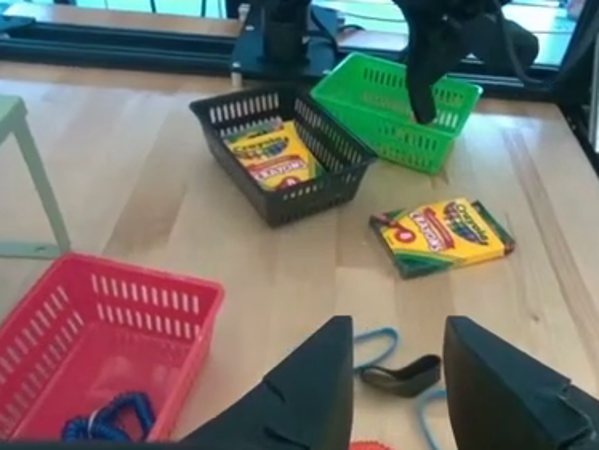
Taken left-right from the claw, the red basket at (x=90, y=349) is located 18.7 cm left.
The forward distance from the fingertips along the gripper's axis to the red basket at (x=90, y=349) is 20.9 cm.
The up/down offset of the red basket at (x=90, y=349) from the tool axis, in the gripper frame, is 12.8 cm down.
